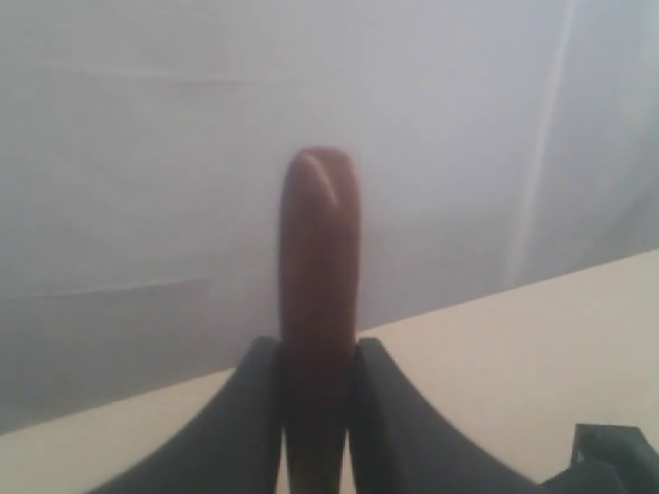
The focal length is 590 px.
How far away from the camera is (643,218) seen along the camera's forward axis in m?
1.099

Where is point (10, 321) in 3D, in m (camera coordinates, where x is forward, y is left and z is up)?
(0.733, 0.392, -0.092)

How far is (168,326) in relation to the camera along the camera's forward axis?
0.841 m

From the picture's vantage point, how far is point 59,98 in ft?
2.011

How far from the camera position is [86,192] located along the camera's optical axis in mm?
685

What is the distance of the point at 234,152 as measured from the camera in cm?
72.9

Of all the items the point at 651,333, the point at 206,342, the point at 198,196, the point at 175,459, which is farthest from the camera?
the point at 206,342

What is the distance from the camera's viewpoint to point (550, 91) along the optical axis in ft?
2.787

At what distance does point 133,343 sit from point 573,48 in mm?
733

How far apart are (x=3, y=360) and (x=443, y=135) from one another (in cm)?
64.4

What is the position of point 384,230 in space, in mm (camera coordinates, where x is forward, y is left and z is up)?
(859, -79, 25)

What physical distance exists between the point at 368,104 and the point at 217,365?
45.4 cm

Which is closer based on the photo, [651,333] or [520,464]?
[520,464]

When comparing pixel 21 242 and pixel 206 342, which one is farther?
pixel 206 342

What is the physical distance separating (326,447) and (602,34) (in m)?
0.878

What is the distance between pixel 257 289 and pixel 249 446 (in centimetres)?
79.7

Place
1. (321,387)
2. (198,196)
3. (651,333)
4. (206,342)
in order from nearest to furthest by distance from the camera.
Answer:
(321,387)
(651,333)
(198,196)
(206,342)

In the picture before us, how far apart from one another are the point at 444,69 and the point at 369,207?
0.676 feet

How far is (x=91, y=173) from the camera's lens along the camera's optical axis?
0.674m

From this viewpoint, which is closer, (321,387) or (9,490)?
(321,387)

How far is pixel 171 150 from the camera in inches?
27.45

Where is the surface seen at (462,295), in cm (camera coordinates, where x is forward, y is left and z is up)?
(98.5, -22.0, -7.9)

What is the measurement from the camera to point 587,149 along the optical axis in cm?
94.3
